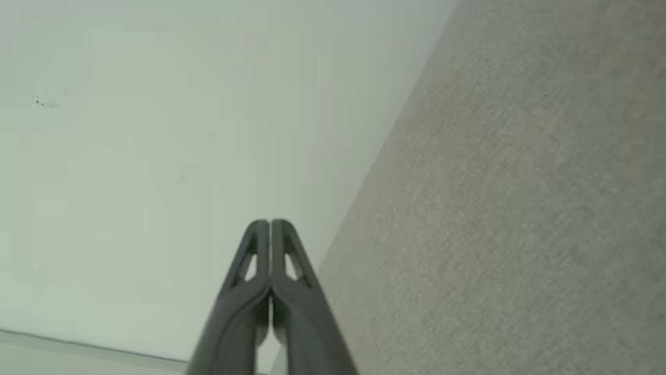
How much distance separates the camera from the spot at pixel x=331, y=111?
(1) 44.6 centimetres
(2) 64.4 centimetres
2
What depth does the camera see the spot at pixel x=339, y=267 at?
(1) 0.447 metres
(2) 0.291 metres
1
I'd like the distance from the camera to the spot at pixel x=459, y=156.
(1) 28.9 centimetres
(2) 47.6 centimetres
1
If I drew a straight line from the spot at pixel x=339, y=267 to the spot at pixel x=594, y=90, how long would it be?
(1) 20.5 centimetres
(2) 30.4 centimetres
2
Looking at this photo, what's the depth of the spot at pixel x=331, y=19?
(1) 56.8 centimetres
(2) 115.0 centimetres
1
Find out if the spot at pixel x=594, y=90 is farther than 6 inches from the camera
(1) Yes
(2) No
1
